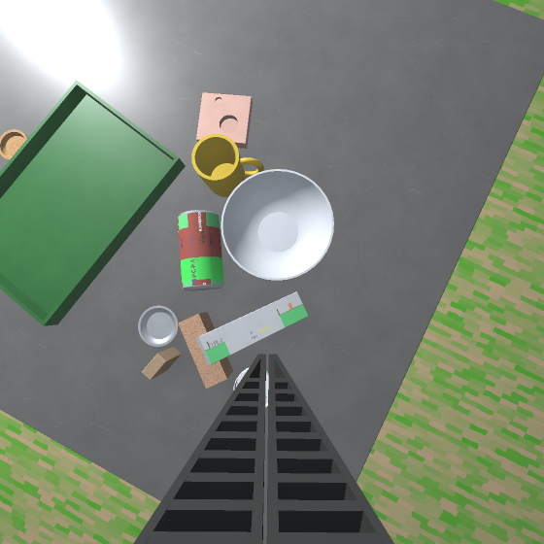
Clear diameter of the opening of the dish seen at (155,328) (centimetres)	6.1 centimeters
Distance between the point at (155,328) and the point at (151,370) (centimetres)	8.9 centimeters
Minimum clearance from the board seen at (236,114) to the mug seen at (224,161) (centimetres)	2.5 centimeters
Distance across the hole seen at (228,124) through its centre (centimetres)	3.3 centimeters
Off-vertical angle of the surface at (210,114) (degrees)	90°
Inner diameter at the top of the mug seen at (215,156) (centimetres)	6.1 centimeters
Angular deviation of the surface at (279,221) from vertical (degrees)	90°
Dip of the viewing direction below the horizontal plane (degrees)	84°
